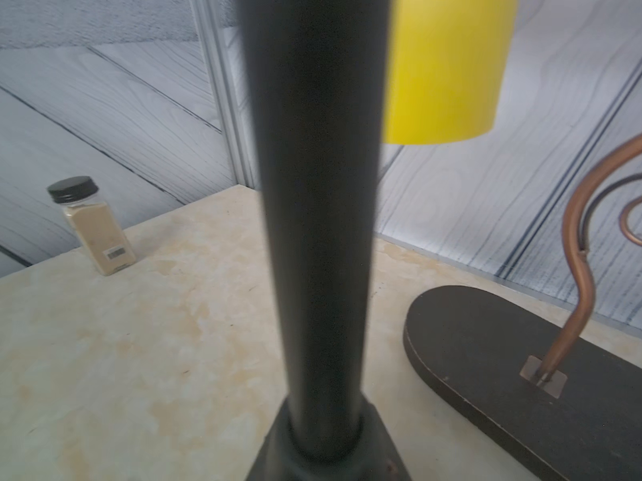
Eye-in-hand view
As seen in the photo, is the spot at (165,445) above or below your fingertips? Below.
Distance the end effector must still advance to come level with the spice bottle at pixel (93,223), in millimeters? 231 millimeters.
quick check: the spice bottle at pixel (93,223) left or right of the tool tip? Left.
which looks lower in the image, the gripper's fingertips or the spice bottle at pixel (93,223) The gripper's fingertips.
